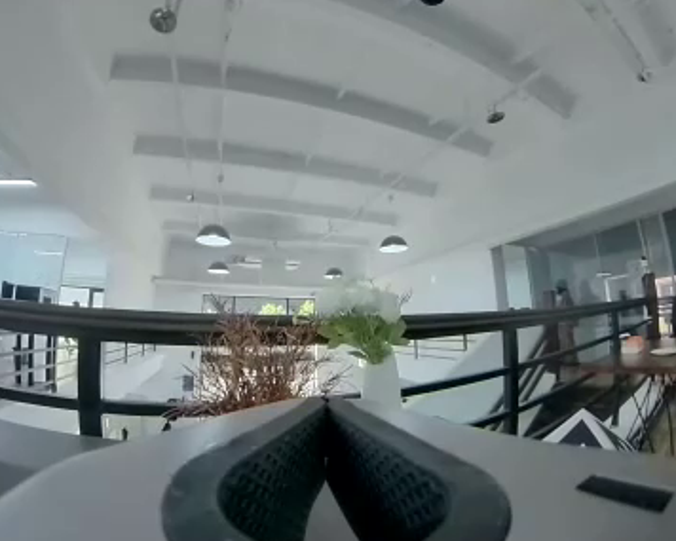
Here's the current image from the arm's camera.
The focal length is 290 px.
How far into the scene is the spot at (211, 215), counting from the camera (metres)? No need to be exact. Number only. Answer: 6.3
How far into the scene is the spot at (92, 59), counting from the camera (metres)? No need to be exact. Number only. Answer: 2.1
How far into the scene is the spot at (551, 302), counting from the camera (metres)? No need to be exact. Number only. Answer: 3.6
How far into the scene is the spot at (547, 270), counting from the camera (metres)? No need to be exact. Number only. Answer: 5.1
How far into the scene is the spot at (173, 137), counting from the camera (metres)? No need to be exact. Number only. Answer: 3.9
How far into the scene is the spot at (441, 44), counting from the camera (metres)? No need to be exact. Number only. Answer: 2.3
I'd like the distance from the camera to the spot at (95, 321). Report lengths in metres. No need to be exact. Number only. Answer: 0.5
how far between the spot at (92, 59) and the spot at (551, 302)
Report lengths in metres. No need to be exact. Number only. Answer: 6.6
